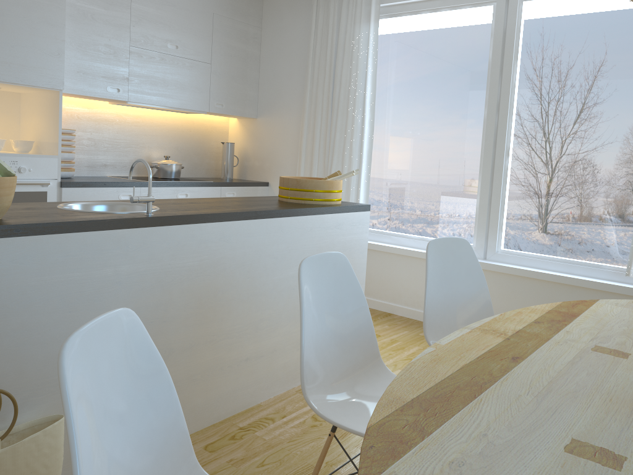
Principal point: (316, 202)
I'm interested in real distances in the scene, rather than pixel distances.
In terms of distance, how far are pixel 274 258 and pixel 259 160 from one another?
272 centimetres

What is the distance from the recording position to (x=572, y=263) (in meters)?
3.63

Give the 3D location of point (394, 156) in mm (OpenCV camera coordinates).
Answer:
(633, -381, 4462)

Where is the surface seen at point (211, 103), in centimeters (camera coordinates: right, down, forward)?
(-92, -87, 482)

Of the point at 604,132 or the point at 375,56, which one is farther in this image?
the point at 375,56

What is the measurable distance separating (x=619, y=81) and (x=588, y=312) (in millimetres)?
2131

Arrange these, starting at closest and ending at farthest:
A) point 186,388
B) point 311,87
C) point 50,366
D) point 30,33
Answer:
point 50,366
point 186,388
point 30,33
point 311,87

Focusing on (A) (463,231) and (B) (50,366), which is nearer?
(B) (50,366)

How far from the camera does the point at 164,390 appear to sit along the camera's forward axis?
115 cm

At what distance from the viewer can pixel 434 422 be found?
1036 millimetres

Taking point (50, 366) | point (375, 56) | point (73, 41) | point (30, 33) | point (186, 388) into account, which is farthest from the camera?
point (375, 56)

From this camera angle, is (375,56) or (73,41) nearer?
(73,41)

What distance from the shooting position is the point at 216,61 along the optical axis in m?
4.82

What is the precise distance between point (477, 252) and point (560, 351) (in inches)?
101

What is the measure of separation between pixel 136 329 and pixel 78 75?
325cm

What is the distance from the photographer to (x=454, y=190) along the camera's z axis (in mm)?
4151

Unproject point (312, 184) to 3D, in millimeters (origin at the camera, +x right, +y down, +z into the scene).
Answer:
(-23, -106, 3070)

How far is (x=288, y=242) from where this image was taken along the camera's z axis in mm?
2729

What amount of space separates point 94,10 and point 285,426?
312cm

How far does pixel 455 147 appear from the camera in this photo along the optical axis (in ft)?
13.6

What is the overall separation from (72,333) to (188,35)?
403 cm

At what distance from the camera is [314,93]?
476 centimetres

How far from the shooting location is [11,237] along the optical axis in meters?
1.69
